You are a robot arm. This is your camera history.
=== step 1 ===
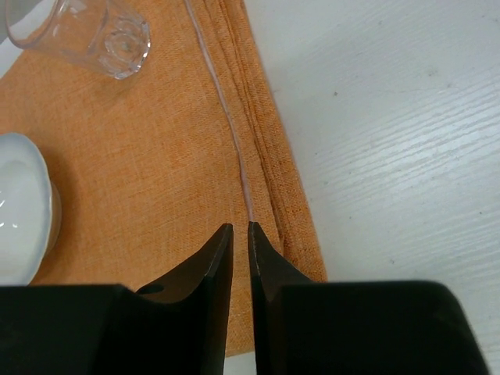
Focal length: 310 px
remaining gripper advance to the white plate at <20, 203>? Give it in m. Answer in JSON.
{"value_m": 0.131}
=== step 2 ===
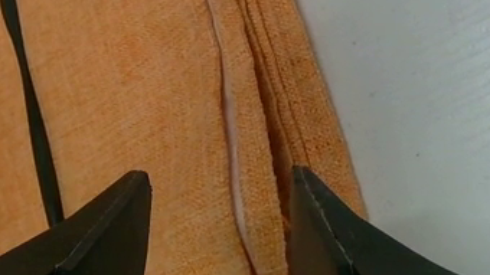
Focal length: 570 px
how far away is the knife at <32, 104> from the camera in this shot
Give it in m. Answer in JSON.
{"value_m": 0.334}
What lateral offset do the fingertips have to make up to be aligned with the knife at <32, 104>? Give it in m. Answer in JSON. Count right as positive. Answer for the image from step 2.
{"right_m": -0.116}
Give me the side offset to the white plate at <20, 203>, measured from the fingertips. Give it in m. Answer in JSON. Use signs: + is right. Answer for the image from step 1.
{"right_m": -0.258}
